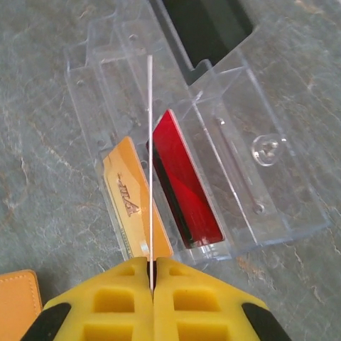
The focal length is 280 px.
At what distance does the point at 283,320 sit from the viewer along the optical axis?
22.3 cm

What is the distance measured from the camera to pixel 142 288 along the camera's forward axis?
7.0 cm

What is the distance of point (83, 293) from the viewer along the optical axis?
66 millimetres

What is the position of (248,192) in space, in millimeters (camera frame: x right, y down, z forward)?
(53, 15, 193)

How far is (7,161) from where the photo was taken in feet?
0.726

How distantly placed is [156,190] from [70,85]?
5.23 inches

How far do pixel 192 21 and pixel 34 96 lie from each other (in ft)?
0.503

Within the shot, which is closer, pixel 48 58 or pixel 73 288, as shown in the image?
pixel 73 288

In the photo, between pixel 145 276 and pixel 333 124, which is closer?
pixel 145 276

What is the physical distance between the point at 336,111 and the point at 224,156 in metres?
0.175

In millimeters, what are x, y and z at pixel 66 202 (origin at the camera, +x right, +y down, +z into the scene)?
(-84, 26, 220)

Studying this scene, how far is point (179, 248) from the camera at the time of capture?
0.677ft

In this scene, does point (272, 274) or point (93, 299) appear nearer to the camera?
point (93, 299)

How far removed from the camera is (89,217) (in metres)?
0.220

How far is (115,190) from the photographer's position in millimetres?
213

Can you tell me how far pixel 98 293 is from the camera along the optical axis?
68 mm

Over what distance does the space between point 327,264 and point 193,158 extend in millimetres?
166
